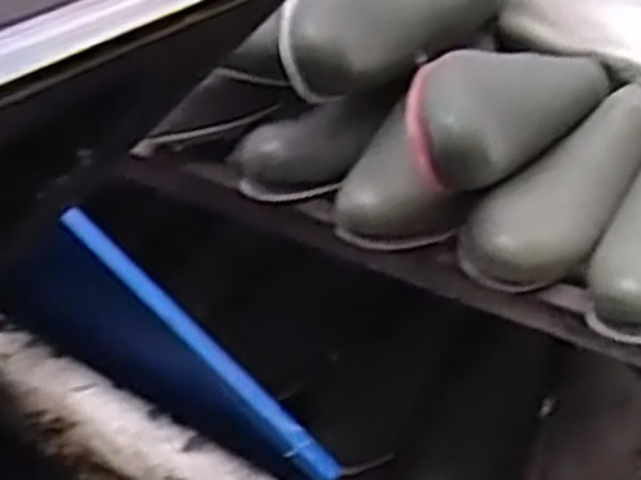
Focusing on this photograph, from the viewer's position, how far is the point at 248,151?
759 mm

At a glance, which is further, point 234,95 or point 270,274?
point 270,274

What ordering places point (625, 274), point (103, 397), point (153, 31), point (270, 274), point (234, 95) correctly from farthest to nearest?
point (270, 274), point (103, 397), point (234, 95), point (625, 274), point (153, 31)

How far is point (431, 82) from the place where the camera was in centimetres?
68.2

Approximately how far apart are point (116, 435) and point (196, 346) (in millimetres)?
102

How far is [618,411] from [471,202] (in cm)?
29.8

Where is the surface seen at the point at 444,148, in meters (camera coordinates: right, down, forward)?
(0.080, -0.059, 0.655)

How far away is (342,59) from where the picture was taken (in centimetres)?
69.8

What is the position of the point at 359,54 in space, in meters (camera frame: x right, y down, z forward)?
(0.027, -0.129, 0.705)

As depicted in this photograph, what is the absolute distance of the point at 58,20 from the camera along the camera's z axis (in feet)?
1.210

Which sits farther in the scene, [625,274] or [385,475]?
[385,475]

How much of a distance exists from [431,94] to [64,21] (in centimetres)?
34.3

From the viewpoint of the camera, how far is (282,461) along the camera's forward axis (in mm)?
771

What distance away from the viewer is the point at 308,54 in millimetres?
695

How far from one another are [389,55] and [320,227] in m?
0.133

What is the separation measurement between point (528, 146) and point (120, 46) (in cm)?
37.2

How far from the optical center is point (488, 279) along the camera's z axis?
0.691 m

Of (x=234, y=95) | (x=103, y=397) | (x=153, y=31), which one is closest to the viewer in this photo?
(x=153, y=31)

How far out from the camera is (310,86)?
0.703m

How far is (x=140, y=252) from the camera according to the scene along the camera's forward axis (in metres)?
0.977

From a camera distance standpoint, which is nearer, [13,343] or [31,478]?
[31,478]

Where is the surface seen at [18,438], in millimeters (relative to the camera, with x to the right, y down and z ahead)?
(-240, 159, 786)

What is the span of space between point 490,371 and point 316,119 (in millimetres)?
308
